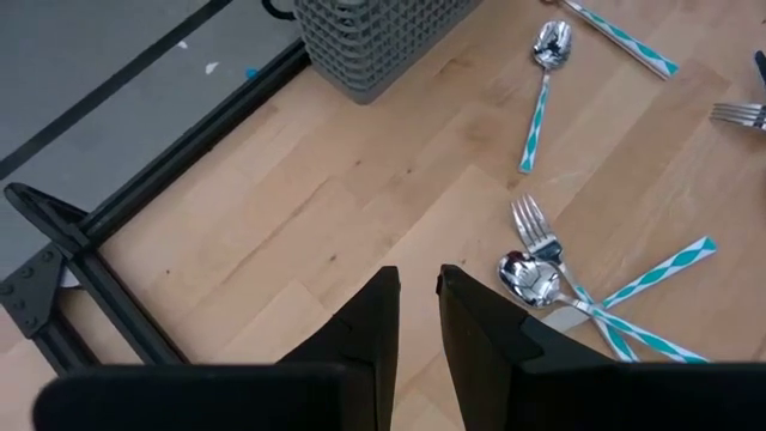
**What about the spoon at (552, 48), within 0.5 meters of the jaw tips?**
Yes

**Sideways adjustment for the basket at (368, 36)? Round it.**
Left by 0.03 meters

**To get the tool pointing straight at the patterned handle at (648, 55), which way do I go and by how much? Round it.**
Right by 0.27 meters, up by 0.08 meters

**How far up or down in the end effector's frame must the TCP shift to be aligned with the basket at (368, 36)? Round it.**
Up by 0.09 meters

